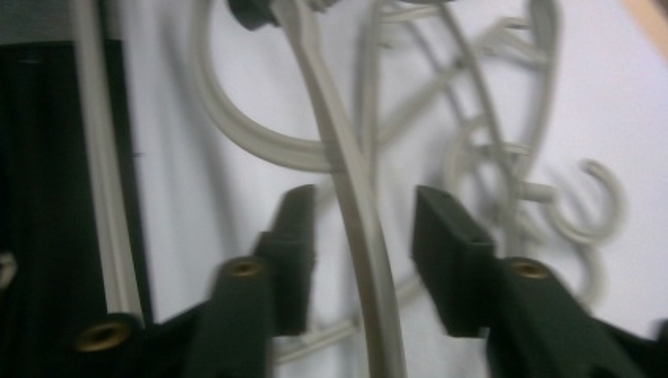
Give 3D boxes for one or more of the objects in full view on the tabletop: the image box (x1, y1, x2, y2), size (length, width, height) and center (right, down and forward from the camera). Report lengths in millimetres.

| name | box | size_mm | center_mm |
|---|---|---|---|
| curved beige plastic hook | [521, 161, 624, 246] | [102, 57, 24] | [184, 12, 250] |

